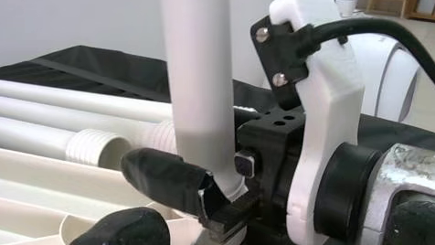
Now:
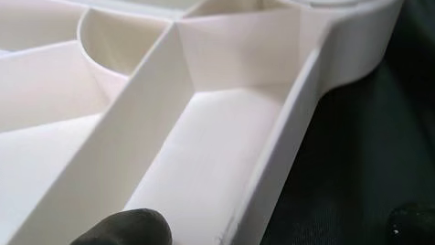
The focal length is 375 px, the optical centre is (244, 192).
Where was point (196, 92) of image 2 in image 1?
out of view
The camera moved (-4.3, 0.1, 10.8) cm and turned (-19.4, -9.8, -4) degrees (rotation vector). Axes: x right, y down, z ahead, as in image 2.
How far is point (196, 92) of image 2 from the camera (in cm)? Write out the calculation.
Same point in image 1: out of view, so can't triangulate
Depth by eye ~ 18.1 cm
